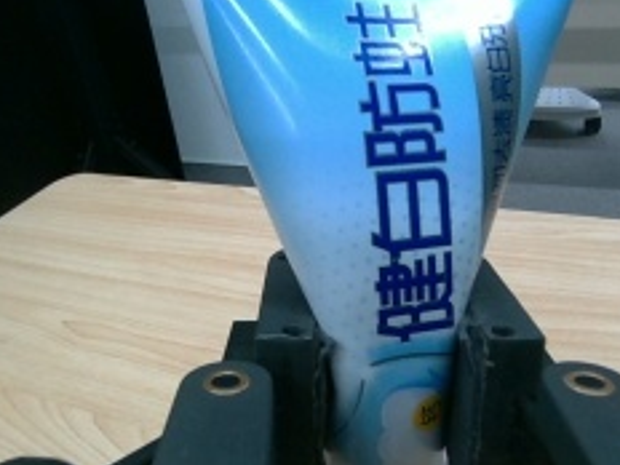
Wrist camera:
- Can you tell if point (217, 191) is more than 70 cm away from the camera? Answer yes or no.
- no
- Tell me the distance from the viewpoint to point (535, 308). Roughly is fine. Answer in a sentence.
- I'd estimate 31 cm.
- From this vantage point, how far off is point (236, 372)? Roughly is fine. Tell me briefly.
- Roughly 7 cm.
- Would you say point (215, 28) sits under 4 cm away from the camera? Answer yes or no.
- no
